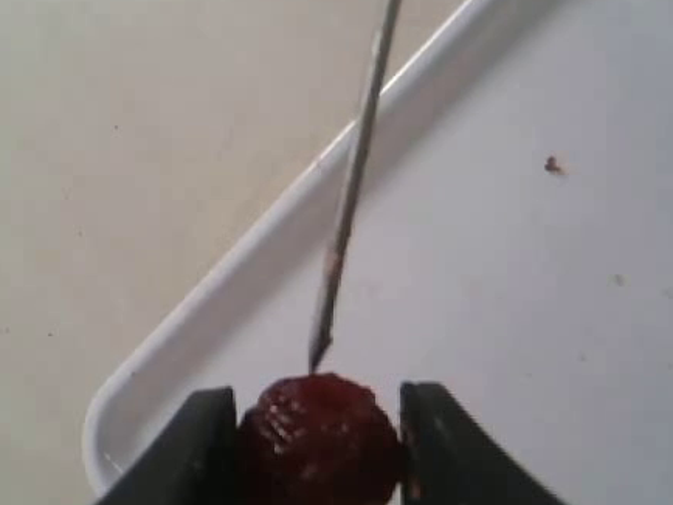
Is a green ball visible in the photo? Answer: No, there is no green ball visible in the photo.
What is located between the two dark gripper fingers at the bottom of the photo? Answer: A dark red, rounded object
Estimate the camera's range to pixel (31, 103). Measure in centimeters. Answer: 29 cm
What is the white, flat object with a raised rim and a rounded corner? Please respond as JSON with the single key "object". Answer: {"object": "tray"}
Please report the distance between the lens and the metal skewer located at (355, 164). Measure in centimeters. Answer: 25 cm
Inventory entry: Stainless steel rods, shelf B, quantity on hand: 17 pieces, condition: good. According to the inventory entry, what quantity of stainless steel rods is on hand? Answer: 17 pieces
